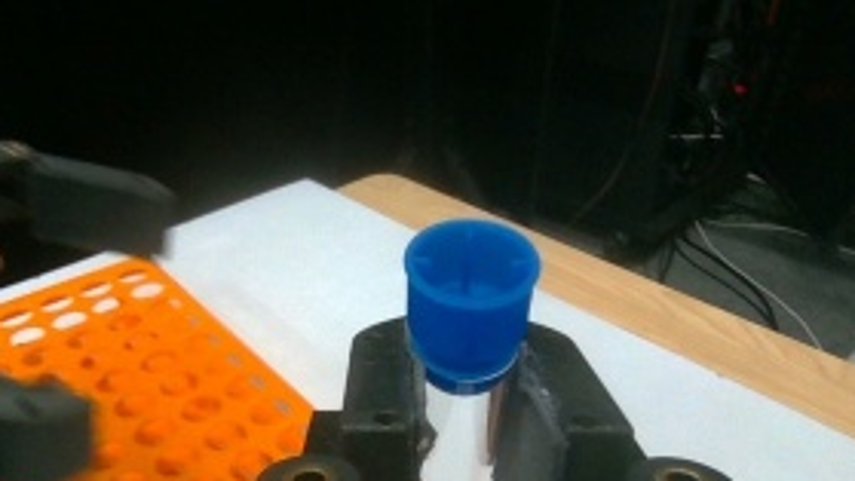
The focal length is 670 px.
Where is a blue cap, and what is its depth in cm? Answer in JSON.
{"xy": [470, 258], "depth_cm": 7.8}
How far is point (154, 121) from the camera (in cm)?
116.1
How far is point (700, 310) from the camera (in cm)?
47.1
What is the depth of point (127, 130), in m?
1.126
